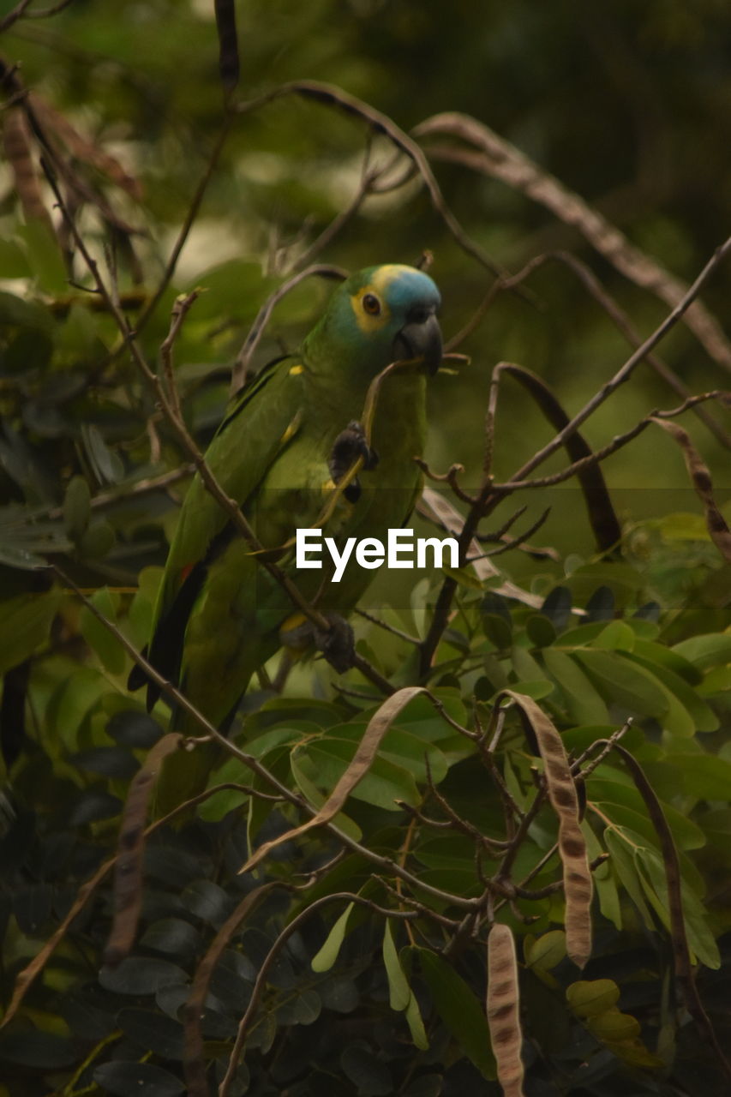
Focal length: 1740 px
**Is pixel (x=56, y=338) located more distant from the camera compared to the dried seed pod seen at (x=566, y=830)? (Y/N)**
Y

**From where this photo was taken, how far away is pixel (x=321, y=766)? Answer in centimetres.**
It's about 126.0 cm away.

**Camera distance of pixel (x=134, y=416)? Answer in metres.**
Estimated at 1.520 m.

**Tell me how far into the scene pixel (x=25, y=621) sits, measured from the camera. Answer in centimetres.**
The camera is 138.3 cm from pixel (x=25, y=621).

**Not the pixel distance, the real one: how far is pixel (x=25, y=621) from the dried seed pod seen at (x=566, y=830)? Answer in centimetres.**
52.7 cm or so.

